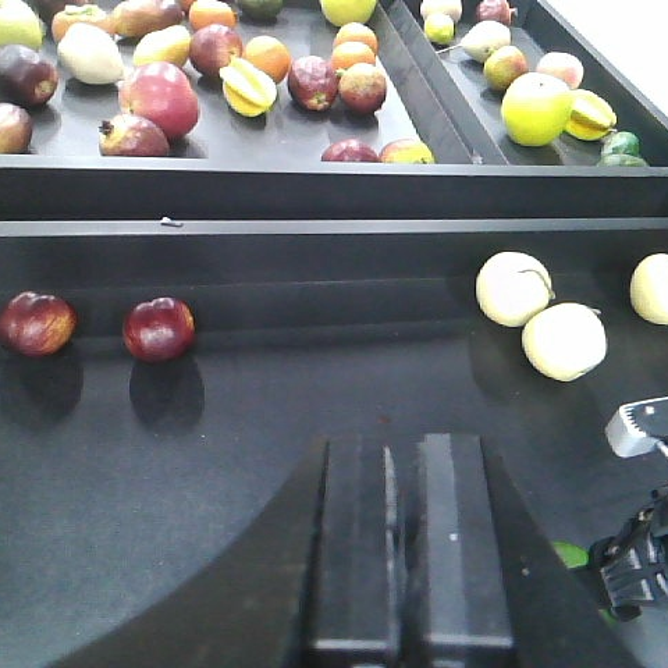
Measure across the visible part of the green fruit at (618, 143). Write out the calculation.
True size: about 5.4 cm
Edges: (603, 143), (639, 143)
Size in the image = 639 - 603 = 36 px
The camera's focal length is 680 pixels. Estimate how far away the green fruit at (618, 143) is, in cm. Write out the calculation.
Depth = focal length * true size / size in the image = 680 * 5.4 / 36 = 102.0 cm
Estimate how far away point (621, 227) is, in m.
0.86
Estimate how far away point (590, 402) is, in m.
0.72
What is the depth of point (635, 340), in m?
0.81
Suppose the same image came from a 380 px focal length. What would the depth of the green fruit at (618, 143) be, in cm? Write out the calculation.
Depth = focal length * true size / size in the image = 380 * 5.4 / 36 = 57.0 cm
